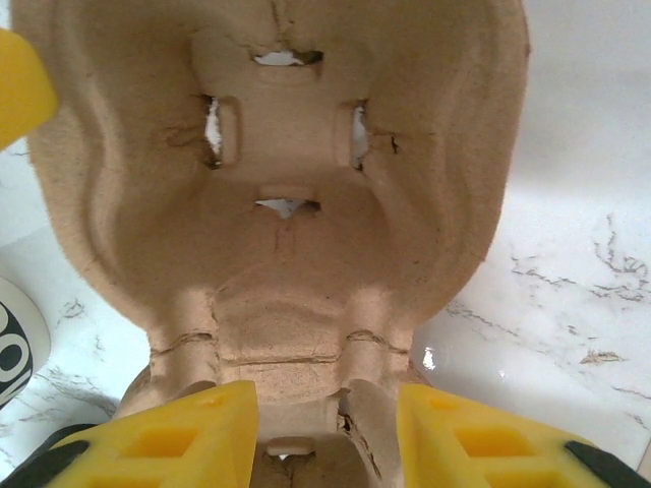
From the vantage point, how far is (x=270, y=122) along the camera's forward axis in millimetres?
130

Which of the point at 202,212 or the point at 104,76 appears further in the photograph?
the point at 202,212

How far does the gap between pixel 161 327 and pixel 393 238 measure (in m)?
0.072

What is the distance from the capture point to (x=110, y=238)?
0.320 feet

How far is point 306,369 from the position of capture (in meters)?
0.125

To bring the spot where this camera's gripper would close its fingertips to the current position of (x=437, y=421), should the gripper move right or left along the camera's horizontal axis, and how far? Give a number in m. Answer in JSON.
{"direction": "right", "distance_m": 0.019}

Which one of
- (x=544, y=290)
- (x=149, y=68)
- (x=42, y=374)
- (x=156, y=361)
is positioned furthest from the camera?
(x=42, y=374)

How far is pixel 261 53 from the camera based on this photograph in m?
0.118

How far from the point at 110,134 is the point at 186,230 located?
0.131 ft

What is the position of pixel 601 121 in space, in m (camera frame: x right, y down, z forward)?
(0.088, -0.040, 0.126)

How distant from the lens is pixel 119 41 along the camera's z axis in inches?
3.46

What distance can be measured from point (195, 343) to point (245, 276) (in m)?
0.025

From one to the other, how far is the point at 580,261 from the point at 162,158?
0.143 metres

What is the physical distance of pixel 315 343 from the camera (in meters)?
0.121

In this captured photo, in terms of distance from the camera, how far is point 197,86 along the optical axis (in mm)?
119

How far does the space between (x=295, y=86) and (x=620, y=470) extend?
118 millimetres

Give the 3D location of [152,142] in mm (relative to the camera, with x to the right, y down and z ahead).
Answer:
(-45, -27, 104)

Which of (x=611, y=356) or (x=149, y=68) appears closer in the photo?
(x=149, y=68)

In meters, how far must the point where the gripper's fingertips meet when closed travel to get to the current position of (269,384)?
0.038

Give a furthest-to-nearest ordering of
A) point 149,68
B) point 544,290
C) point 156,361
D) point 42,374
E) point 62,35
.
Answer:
1. point 42,374
2. point 544,290
3. point 156,361
4. point 149,68
5. point 62,35

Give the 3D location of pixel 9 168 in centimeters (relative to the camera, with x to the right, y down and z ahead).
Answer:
(-13.1, -3.3, 16.4)

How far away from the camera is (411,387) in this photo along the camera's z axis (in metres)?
0.085

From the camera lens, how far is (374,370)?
12.5 centimetres

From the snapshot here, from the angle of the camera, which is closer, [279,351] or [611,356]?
[279,351]

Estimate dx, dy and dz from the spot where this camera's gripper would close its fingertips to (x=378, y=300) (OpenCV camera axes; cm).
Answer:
(1.5, -2.0, 2.6)

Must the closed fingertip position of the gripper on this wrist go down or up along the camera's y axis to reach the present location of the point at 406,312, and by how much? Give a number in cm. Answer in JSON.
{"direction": "up", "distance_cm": 1.7}
